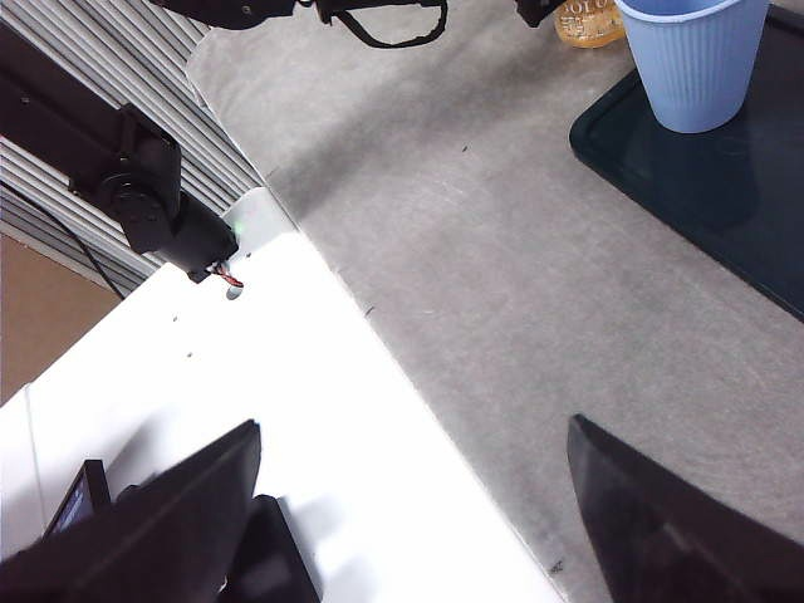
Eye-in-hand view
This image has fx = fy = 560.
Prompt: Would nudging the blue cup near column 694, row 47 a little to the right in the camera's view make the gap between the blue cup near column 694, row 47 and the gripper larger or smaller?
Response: Larger

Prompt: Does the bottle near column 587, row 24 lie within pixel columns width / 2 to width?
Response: Yes

